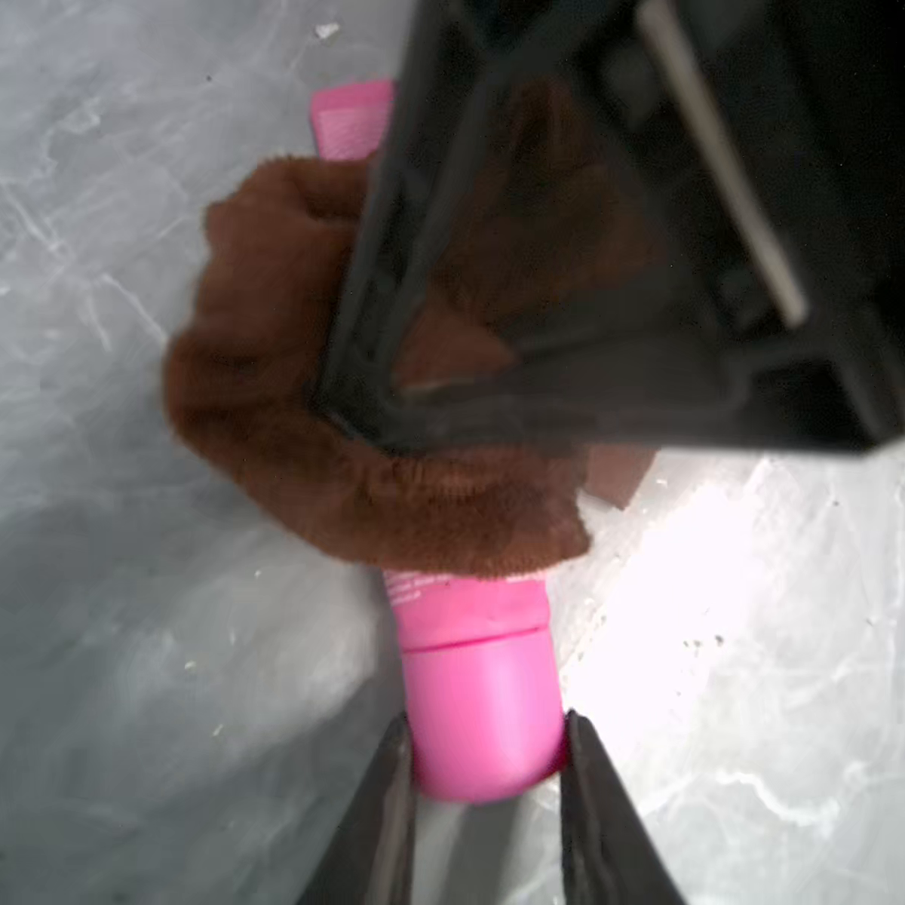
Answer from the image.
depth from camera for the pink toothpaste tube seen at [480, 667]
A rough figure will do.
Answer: About 9cm
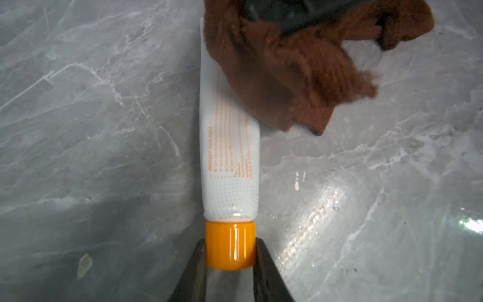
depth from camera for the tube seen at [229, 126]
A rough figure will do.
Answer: About 11cm
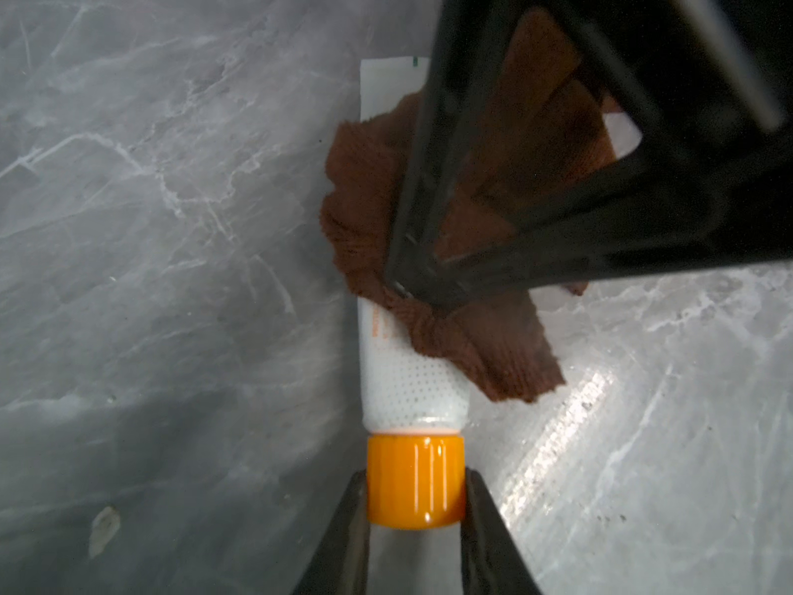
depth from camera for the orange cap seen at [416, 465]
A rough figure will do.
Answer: About 9cm
